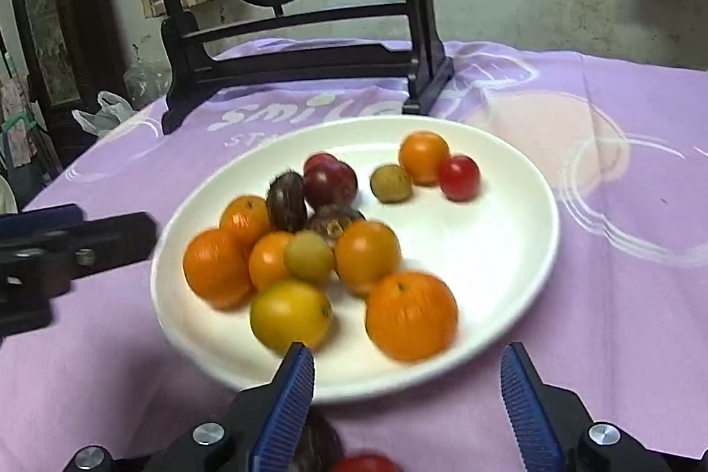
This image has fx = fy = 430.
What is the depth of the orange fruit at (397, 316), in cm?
19.9
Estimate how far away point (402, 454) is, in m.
0.17
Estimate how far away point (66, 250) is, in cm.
10.0
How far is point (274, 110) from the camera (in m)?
0.45
